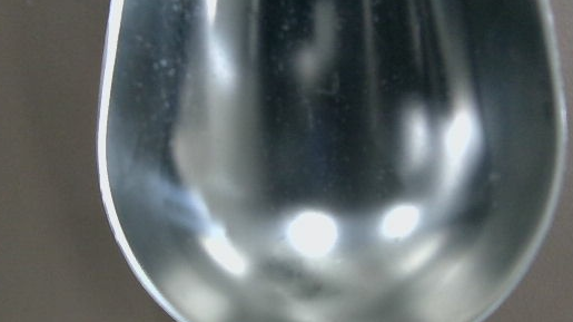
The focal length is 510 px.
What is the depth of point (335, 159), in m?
0.14
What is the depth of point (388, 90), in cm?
13.9
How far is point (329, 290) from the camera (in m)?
0.14
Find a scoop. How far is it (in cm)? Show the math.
Pixel: (332, 125)
Edges: (106, 209), (553, 209)
Size in the image = 553 - 106 = 447 px
Actual size ≈ 11.8 cm
Depth = focal length × actual size / size in the image = 510 × 11.8 / 447 = 13.5 cm
